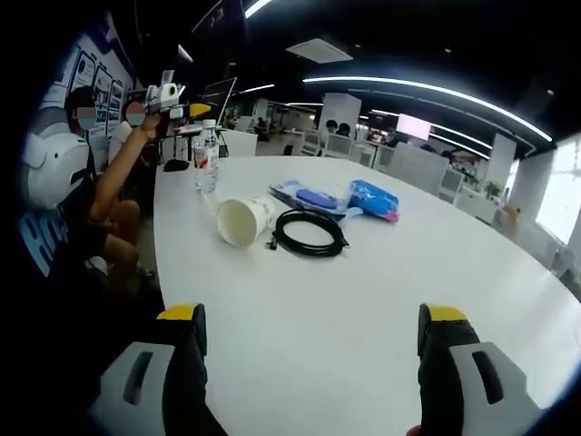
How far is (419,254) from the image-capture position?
0.345 metres

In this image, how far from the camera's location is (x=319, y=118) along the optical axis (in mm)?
4537

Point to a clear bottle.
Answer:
(205, 156)

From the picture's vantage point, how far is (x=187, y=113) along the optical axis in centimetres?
32.4

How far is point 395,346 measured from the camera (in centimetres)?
16.2

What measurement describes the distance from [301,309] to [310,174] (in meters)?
0.582

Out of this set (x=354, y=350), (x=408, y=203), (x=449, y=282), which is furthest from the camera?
(x=408, y=203)

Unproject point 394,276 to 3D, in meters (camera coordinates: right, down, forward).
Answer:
(0.150, 0.093, 0.274)

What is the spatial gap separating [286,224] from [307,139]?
339.8 cm

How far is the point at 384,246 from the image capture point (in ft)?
1.150

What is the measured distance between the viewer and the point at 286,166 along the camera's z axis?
0.774m

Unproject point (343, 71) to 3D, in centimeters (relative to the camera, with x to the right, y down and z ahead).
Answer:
(98.2, -344.1, 340.7)

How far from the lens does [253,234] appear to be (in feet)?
0.877

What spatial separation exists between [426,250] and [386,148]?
2.929 meters

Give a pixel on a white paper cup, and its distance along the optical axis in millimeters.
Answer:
[243, 219], 268 millimeters

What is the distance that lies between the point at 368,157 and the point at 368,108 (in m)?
2.216

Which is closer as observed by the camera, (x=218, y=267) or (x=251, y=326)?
(x=251, y=326)

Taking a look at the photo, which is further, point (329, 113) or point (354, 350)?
point (329, 113)

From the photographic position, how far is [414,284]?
261 millimetres
